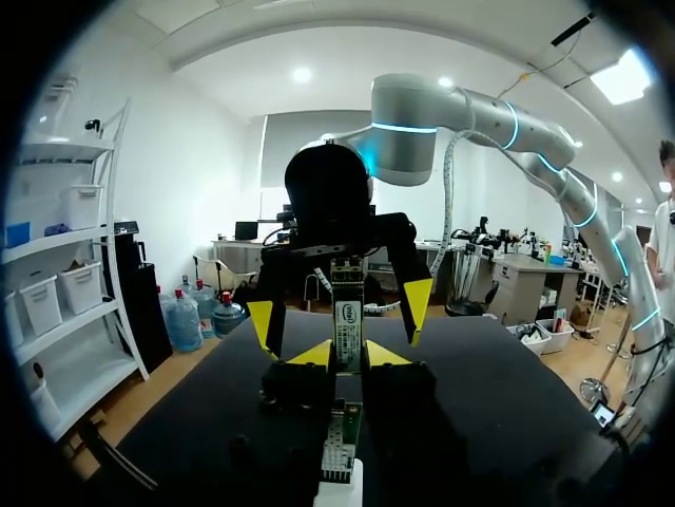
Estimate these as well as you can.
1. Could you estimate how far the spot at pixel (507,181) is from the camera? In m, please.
2.38 m
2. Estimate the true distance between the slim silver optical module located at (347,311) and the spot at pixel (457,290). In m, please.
2.59 m
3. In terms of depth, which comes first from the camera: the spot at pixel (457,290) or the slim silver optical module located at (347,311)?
the slim silver optical module located at (347,311)
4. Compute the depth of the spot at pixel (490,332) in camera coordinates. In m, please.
0.46 m
